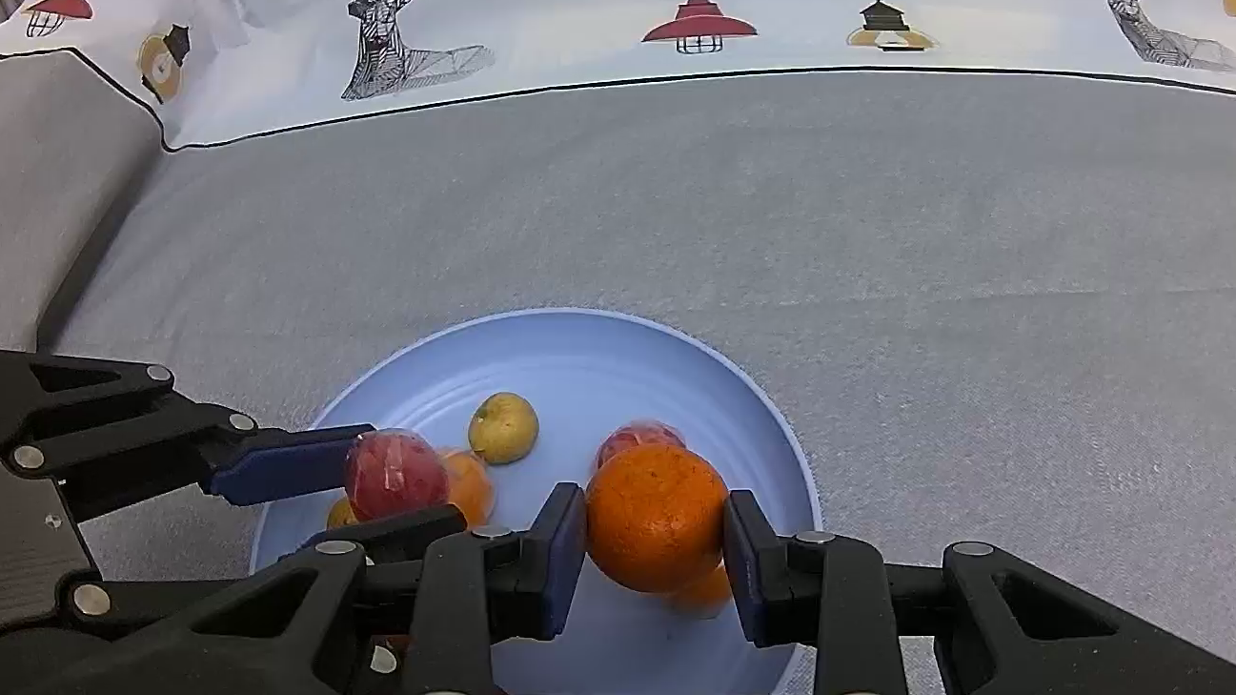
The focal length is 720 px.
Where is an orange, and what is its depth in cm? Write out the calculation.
Location: (658, 500)
Opposite edges: (650, 592), (660, 444)
Size in pixels = √((660 − 650)² + (592 − 444)²) = 148 px
True size ≈ 3.0 cm
Distance from the camera = focal length × true size ÷ size in pixels = 720 × 3.0 ÷ 148 = 14.6 cm
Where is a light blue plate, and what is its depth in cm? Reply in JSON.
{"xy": [595, 371], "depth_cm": 29.0}
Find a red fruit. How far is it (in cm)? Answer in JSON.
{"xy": [394, 470], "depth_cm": 18.8}
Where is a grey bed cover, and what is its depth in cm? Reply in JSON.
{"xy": [1108, 332], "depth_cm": 27.9}
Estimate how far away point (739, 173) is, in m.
0.377
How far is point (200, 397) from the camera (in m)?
0.313
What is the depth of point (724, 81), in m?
0.445
